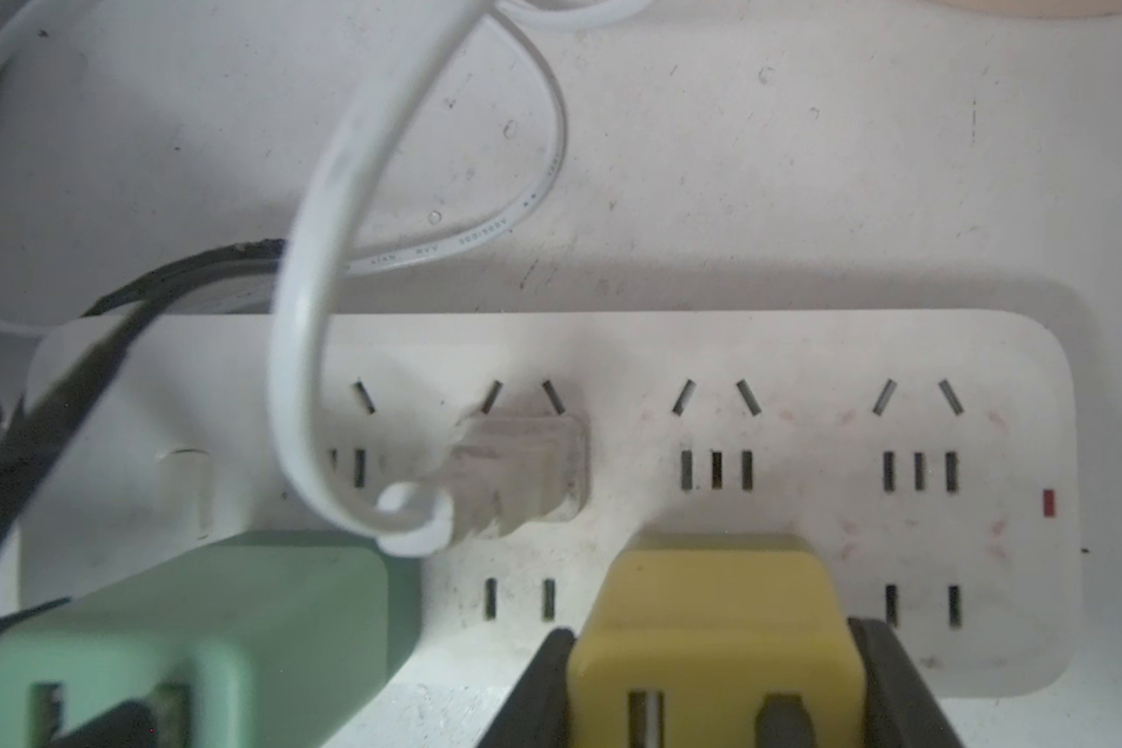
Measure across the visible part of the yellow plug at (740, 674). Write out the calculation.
Actual size ≈ 4.1 cm
Edges: (567, 674), (864, 674)
Size in pixels = 864 - 567 = 297 px
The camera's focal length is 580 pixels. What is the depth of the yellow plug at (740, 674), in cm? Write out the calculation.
Depth = focal length · actual size / size in pixels = 580 · 4.1 / 297 = 8.0 cm
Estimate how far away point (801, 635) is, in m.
0.08
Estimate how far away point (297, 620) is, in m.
0.10
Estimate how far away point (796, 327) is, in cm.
12.8
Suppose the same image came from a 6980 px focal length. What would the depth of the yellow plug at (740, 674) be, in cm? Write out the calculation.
Depth = focal length · actual size / size in pixels = 6980 · 4.1 / 297 = 96.4 cm
